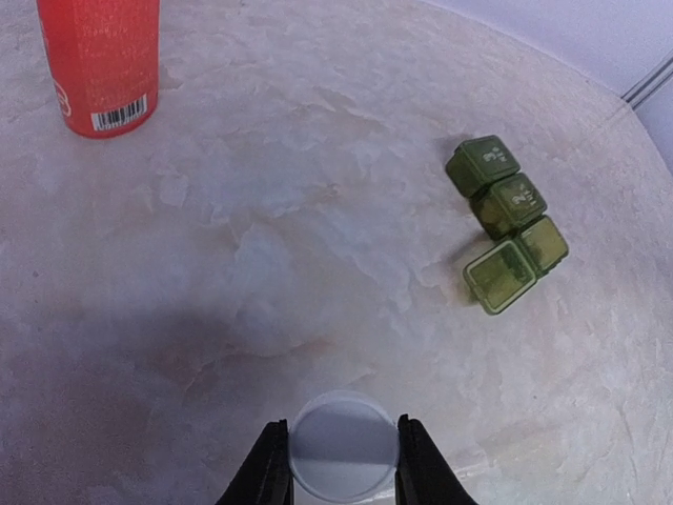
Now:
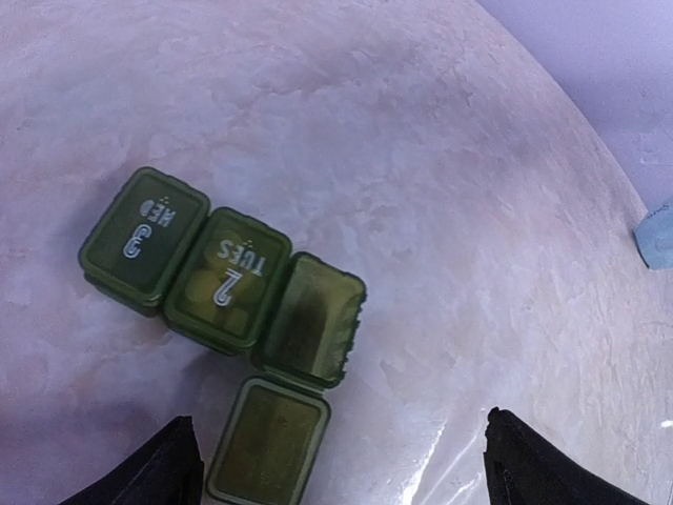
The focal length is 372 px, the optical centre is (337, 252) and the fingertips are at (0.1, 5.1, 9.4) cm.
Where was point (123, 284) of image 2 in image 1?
[480, 167]
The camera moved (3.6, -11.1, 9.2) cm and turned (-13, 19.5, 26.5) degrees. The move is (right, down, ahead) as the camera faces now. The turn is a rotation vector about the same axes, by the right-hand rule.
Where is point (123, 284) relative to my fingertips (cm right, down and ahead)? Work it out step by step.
Same point in image 1: (480, 167)
Lens distortion: too large to triangulate
Depth by eye: about 9.1 cm
Right of the camera: about -5.9 cm
Down from the camera: about 0.9 cm
Offset = (right, down, depth) - fingertips = (-5.9, 0.9, 9.1) - (0.1, 5.1, 9.4) = (-6.0, -4.2, -0.3) cm
Between the fingers? no
